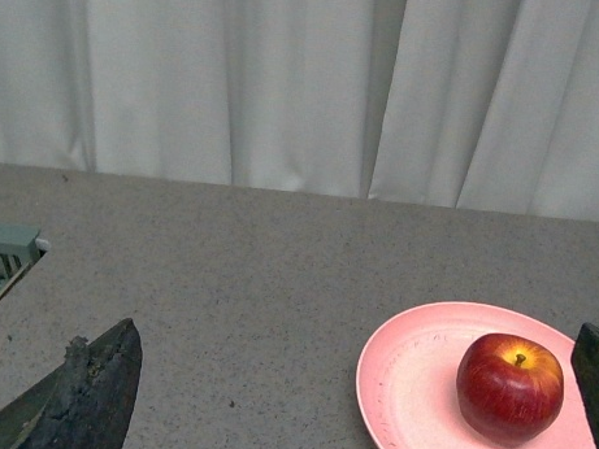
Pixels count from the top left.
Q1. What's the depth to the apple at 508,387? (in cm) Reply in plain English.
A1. From the viewpoint of this photo, the apple at 508,387 is 36.8 cm away.

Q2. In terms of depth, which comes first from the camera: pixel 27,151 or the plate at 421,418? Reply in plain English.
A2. Weighing pixel 27,151 against the plate at 421,418 for camera distance, the nearer is the plate at 421,418.

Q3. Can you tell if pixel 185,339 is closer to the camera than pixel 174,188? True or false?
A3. True

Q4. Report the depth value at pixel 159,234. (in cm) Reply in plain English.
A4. In this image, the depth of pixel 159,234 is roughly 64.3 cm.

